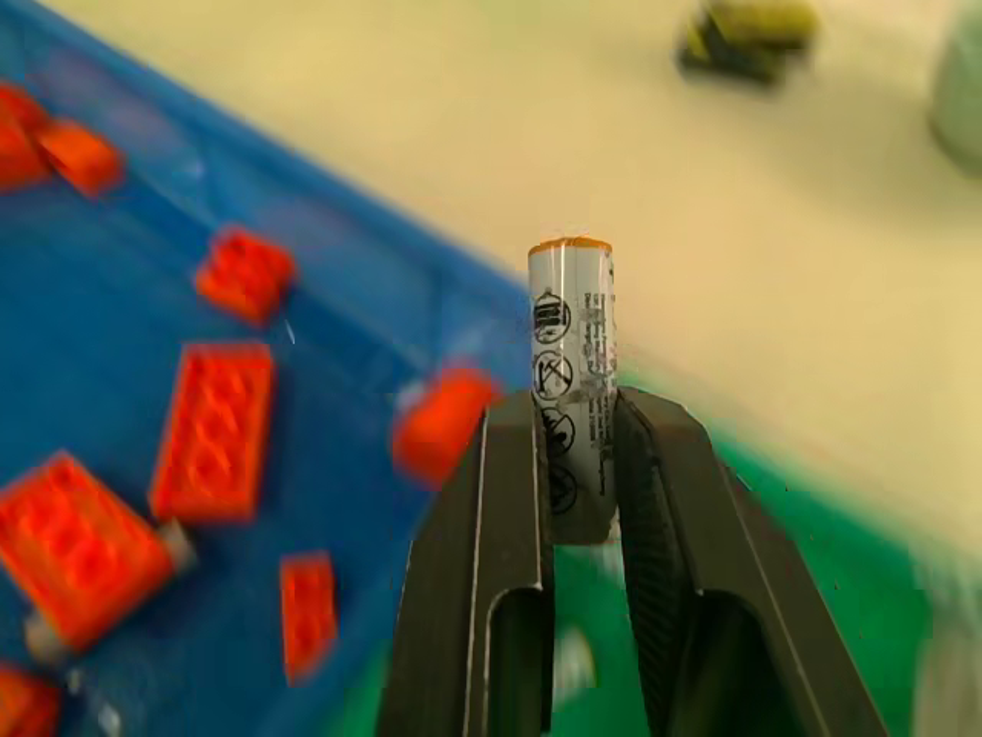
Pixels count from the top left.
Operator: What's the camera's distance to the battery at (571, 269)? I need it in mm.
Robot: 93
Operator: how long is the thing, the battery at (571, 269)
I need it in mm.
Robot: 46
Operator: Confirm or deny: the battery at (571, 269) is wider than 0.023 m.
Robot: nope
